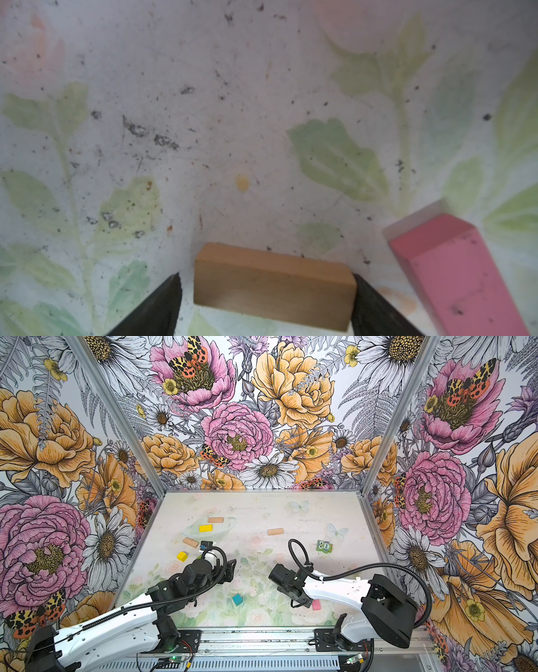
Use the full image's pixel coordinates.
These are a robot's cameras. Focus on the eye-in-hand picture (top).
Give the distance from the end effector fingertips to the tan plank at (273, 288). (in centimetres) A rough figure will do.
1
